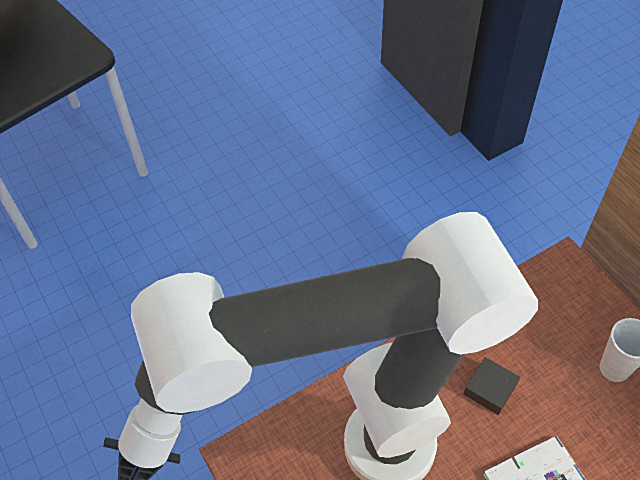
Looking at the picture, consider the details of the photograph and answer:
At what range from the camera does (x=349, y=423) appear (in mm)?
1206

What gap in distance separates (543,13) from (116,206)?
1.285 metres

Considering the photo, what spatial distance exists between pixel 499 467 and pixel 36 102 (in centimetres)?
138.5

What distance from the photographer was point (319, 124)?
2485mm

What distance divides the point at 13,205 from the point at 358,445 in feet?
4.312

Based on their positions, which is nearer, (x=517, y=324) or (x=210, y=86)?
(x=517, y=324)

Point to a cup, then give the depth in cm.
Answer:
[615, 358], 120.9 cm

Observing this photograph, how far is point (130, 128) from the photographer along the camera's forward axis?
7.264ft

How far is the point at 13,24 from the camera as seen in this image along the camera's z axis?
2.093 m

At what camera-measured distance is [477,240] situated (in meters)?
0.841

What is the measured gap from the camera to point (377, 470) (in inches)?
45.87

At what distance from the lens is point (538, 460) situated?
1.188m

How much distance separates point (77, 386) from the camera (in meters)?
2.010

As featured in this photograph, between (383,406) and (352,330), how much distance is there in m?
0.218

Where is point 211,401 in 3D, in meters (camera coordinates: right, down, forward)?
(-0.121, 0.180, 0.888)

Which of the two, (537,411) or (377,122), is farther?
(377,122)

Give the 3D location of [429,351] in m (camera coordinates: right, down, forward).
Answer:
(0.125, 0.127, 0.911)
